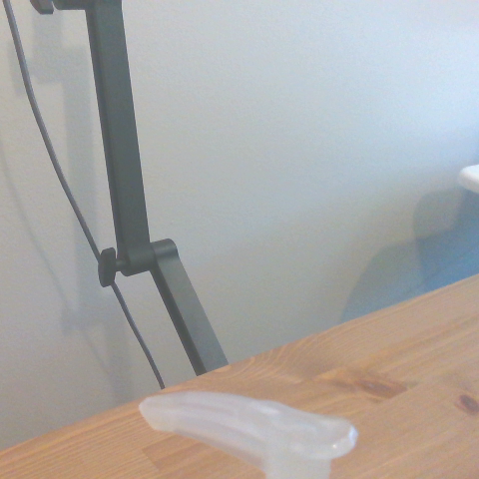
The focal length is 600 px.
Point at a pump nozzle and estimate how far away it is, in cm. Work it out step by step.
Position in the image: (249, 429)
Opposite edges: (139, 408), (340, 456)
Apparent span = sqrt((340 - 139)**2 + (456 - 408)**2) = 207 px
Actual span ~ 12.1 cm
Distance from the camera = focal length * actual span / apparent span = 600 * 12.1 / 207 = 35.1 cm
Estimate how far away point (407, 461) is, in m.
0.352
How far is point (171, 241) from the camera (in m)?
0.560
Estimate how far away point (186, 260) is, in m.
0.775
